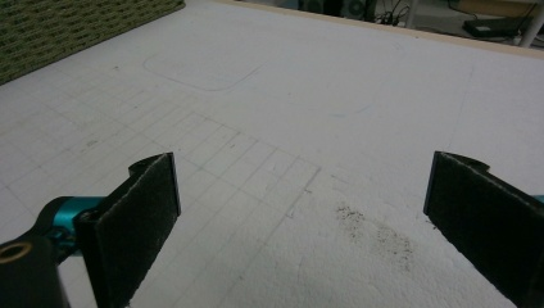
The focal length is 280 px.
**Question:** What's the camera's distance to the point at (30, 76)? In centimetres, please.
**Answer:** 34.3 cm.

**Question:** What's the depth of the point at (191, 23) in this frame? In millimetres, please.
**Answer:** 435 mm.

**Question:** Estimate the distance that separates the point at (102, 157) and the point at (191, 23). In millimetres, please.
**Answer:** 292 mm.

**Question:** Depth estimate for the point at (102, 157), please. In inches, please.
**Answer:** 9.0 in.

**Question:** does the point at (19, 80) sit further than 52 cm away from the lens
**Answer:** No.

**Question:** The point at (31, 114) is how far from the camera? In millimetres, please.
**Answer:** 282 mm.

